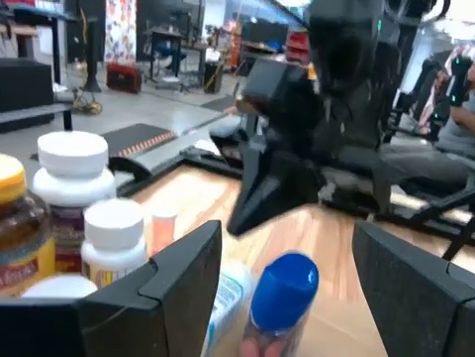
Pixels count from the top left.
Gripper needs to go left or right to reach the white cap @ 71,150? left
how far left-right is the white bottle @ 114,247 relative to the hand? 12.4 cm left
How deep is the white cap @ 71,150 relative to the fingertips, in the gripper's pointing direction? roughly 14.9 cm
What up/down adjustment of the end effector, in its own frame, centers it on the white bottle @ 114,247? 7.4 cm down
